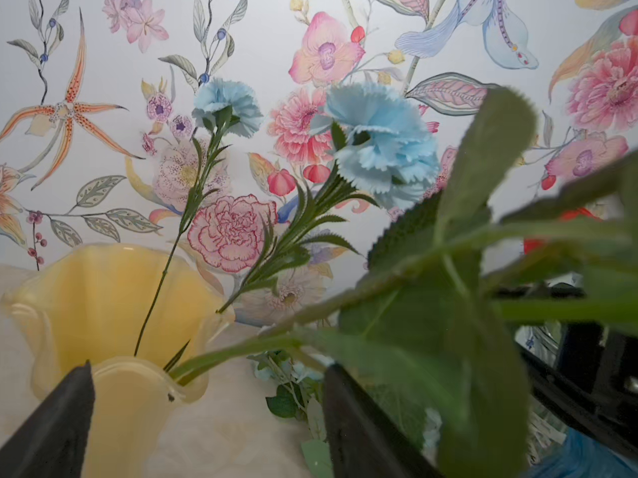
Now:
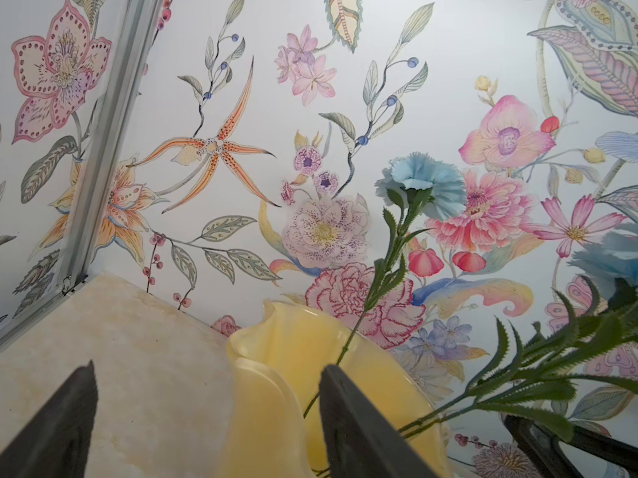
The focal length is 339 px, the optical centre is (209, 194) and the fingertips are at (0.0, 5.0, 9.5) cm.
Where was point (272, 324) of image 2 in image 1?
[71, 266]
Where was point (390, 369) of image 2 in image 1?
[196, 281]
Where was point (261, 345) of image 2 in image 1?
[53, 287]
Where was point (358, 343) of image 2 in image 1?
[175, 264]
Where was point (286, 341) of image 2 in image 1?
[104, 278]
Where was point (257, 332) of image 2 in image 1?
[44, 277]
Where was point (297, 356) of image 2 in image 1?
[119, 290]
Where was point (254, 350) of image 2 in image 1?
[43, 294]
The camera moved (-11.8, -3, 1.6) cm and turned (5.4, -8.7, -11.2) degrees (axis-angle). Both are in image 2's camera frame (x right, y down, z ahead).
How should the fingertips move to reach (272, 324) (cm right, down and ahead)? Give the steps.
In image 1: (71, 266)
Lens distortion: small
With the camera's turn undone = (71, 266) rotated by (-5.4, 8.7, 11.2) degrees = (112, 273)
Shift in x = 112 - 272 = -160 px
Pixels from centre = 112 - 209 = -97 px
Depth = (focal length · move right - pixels from centre · move ahead) / shift = (339 · (-11.8) - (-97) · 1.6) / (-160) = (-4000.2 - (-155.2)) / (-160) = -3845 / (-160) = 24.0 cm
Right of the camera ≈ 4.5 cm
Down from the camera ≈ 8.6 cm
Offset = (right, down, depth) - fingertips = (4.5, 8.6, 24.0) - (0.0, 5.0, 9.5) = (4.5, 3.6, 14.5) cm
Between the fingers? no
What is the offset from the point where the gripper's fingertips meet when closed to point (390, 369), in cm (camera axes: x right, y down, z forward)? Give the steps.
In image 1: (196, 281)
Lens distortion: small
With the camera's turn undone = (196, 281) rotated by (-5.4, 8.7, 11.2) degrees = (227, 317)
Shift in x = 227 - 390 = -163 px
Pixels from centre = 227 - 209 = 18 px
Depth = (focal length · move right - pixels from centre · move ahead) / shift = (339 · (-11.8) - 18 · 1.6) / (-163) = (-4000.2 - 28.8) / (-163) = -4029 / (-163) = 24.7 cm
Right of the camera ≈ 13.3 cm
Down from the camera ≈ 12.0 cm
Offset = (right, down, depth) - fingertips = (13.3, 12.0, 24.7) - (0.0, 5.0, 9.5) = (13.3, 7.0, 15.2) cm
Between the fingers? no
